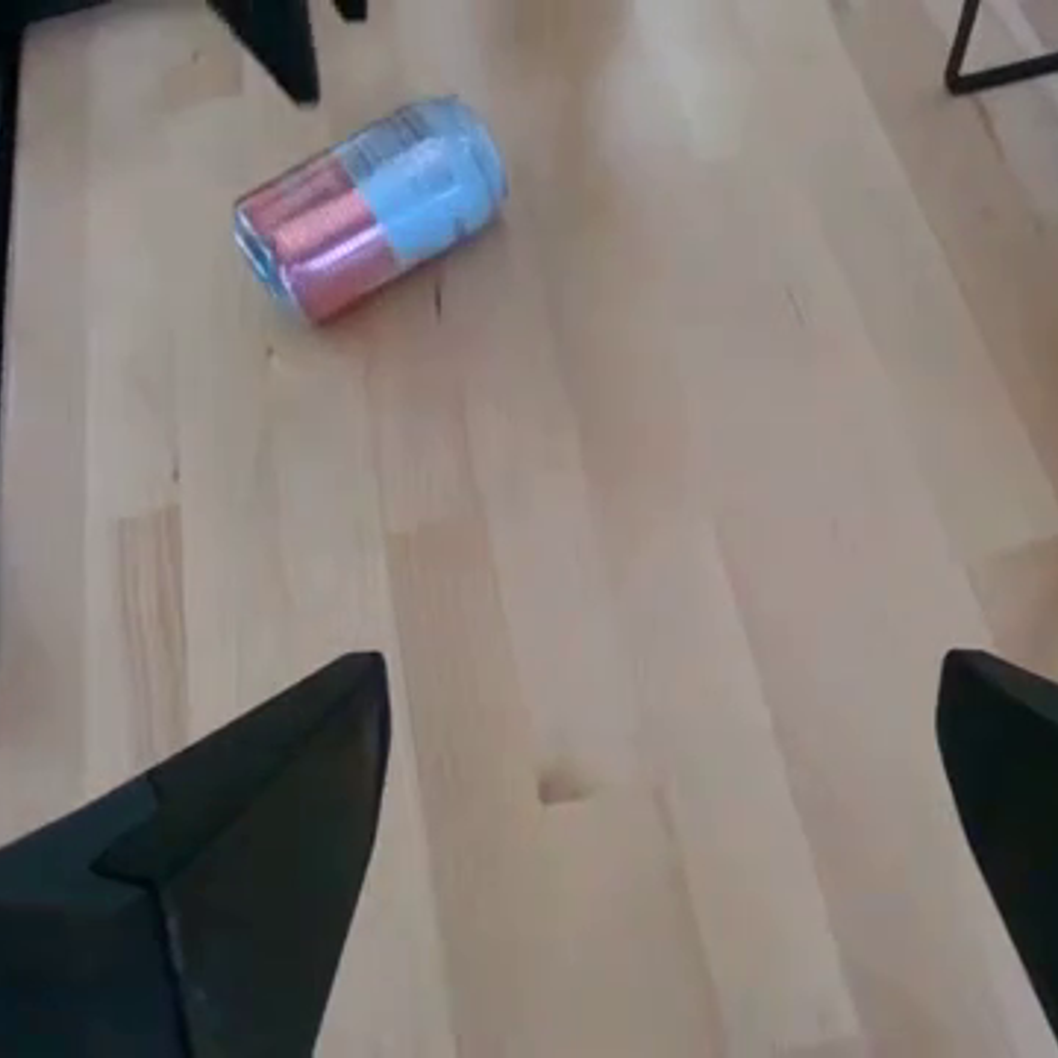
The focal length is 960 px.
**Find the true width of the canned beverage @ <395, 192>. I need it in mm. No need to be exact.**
62

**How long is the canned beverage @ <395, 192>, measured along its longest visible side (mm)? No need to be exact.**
126

